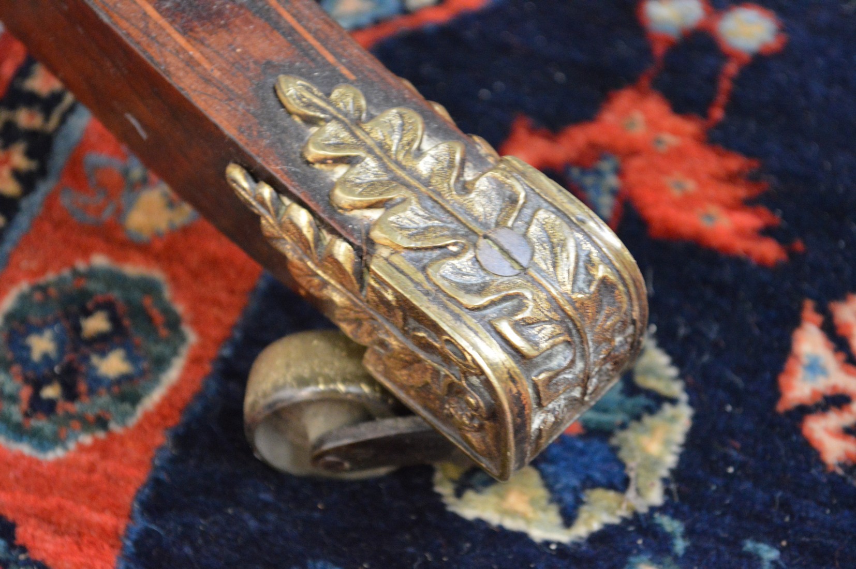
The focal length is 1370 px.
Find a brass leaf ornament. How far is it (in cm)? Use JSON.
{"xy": [456, 274], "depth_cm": 25.8}
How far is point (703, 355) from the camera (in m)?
0.32
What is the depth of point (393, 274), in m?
0.26
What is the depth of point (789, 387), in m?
0.32
